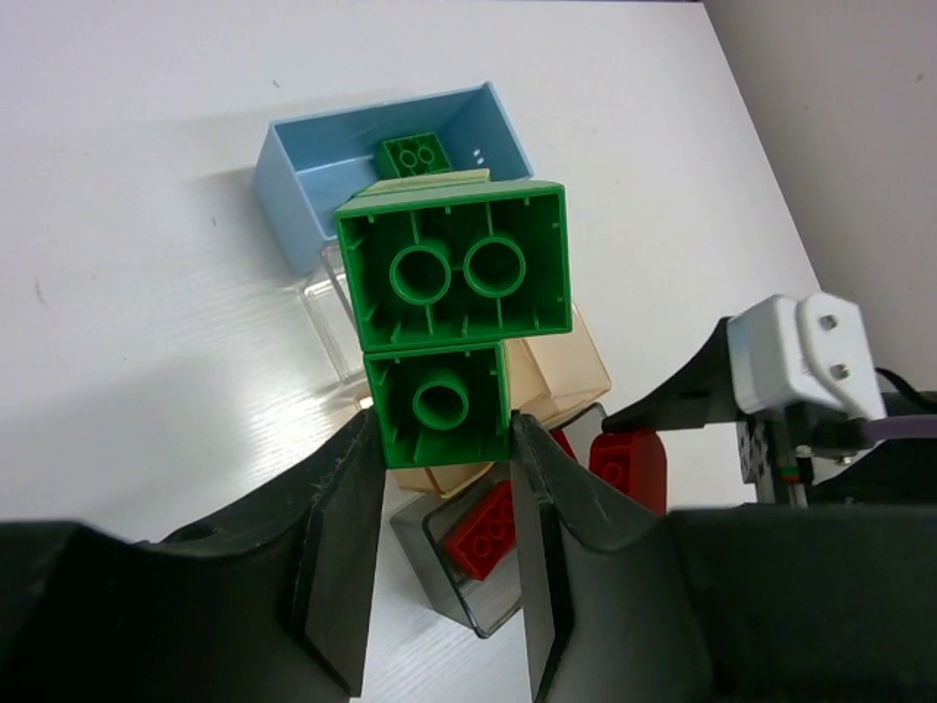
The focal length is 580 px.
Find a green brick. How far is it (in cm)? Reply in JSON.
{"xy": [441, 399], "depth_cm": 14.7}
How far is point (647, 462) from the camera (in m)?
0.343
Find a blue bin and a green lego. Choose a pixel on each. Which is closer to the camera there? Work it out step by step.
Blue bin: at (316, 160), depth ≈ 39.1 cm
Green lego: at (450, 264), depth ≈ 12.5 cm
Compare the depths: 12.5 < 39.1
Closer: green lego
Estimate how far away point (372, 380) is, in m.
0.135
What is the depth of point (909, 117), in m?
0.637
